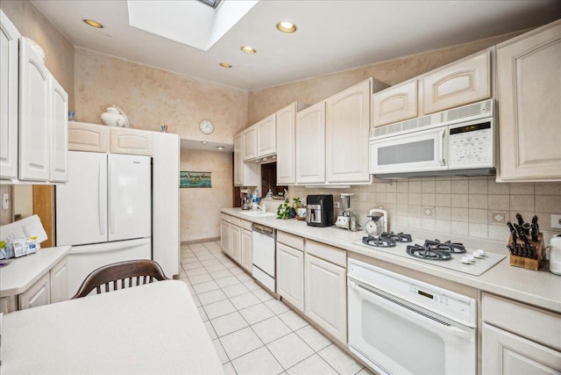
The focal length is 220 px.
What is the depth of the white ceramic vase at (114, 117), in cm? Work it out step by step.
Edge pixels: (100, 118), (128, 118)
Actual size ≈ 37.3 cm
Size in the image = 128 − 100 = 28 px
Depth = focal length × actual size / size in the image = 220 × 37.3 / 28 = 293.1 cm
